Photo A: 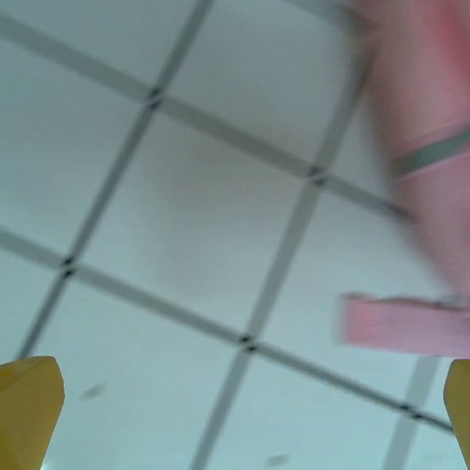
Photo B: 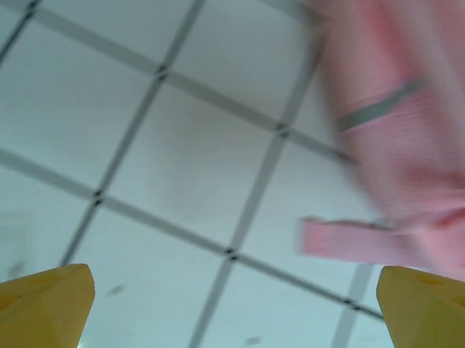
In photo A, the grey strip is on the left.
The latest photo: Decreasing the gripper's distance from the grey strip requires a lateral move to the left.
